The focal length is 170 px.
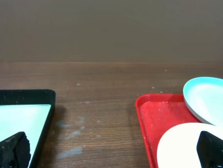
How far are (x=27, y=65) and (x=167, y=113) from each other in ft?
1.533

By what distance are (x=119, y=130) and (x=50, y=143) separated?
0.422ft

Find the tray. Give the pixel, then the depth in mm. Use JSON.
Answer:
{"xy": [147, 117], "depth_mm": 366}

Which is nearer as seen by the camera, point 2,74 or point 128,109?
point 128,109

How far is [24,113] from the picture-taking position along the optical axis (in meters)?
0.358

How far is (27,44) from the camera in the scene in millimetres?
565

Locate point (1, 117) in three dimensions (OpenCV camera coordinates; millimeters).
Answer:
(-225, 68, 347)

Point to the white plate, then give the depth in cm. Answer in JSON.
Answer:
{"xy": [181, 151], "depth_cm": 29.2}

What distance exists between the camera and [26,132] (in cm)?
31.4

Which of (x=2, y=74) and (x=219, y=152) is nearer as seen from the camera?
(x=219, y=152)

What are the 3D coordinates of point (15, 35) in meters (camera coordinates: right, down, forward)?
(-0.313, -0.157, 0.548)

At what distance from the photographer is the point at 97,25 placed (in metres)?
0.549

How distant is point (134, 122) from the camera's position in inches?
13.91

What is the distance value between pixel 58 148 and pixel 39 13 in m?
0.419

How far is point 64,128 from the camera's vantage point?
0.333 m

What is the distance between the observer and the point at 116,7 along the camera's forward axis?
523mm

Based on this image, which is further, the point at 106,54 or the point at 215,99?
the point at 106,54

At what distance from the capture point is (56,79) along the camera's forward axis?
498mm

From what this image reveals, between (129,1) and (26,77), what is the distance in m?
0.388
